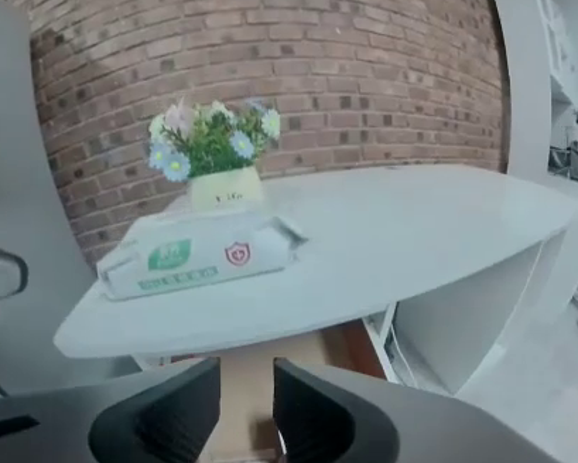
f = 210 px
range to the surface at [256, 223]: 16.6 cm.
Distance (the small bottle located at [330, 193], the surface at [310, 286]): No small bottle in view.
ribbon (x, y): Not in this picture.
